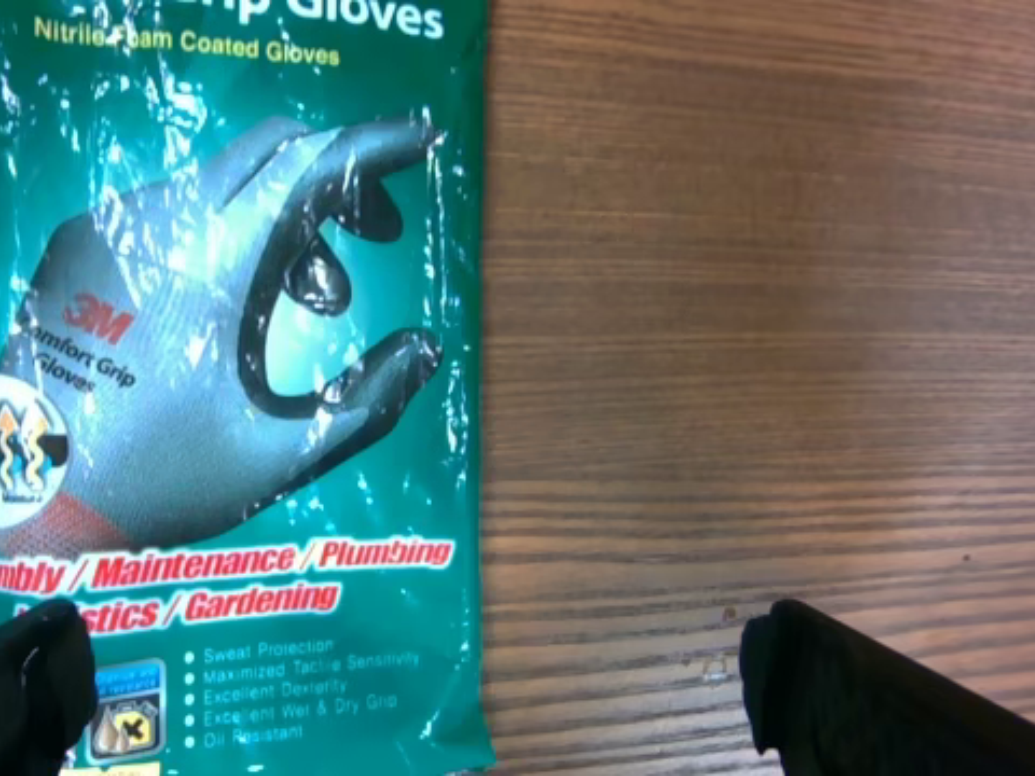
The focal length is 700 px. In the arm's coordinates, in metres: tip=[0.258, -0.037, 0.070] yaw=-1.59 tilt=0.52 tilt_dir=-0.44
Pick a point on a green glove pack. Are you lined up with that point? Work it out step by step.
Green glove pack: at (184, 169)
Spot straight below the gripper: (357, 536)
Gap right in the picture ≈ -0.039 m
Gap up in the picture ≈ 0.082 m
Picture right, in the arm's axes = (cos(yaw), sin(yaw)) = (cos(-1.59), sin(-1.59)) = (-0.019, -1.000)
Picture up, in the arm's axes = (-sin(yaw), cos(yaw)) = (1.000, -0.019)
Move = gap right * picture right + gap up * picture up = -0.039 * (-0.019, -1.000) + 0.082 * (1.000, -0.019) = (0.083, 0.037) m
New position = tip + move = (0.258, -0.037) + (0.083, 0.037) = (0.341, 0.000) m
Length of the move = sqrt(0.083^2 + 0.037^2) = 0.091 m
Lined up (within 0.02 m)? 0.091 >= 0.02, so no
